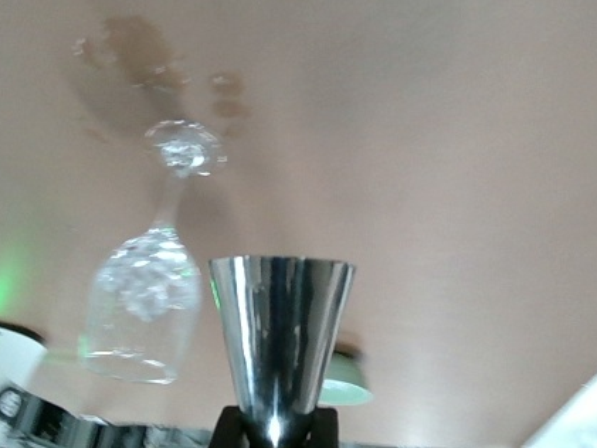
Which of the spot at x=202, y=384 and the spot at x=445, y=109 is at the front, depth-wise? Return JSON.
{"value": "spot at x=445, y=109"}

in the picture how much farther away the spot at x=404, y=434 is than the spot at x=528, y=406
Use millimetres. Return JSON.
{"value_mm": 298}

Is the spot at x=26, y=253 further back in the scene than the spot at x=128, y=170? Return JSON.
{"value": true}

distance from camera to the spot at x=420, y=289? Use millimetres. Return JSON.
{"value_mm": 652}

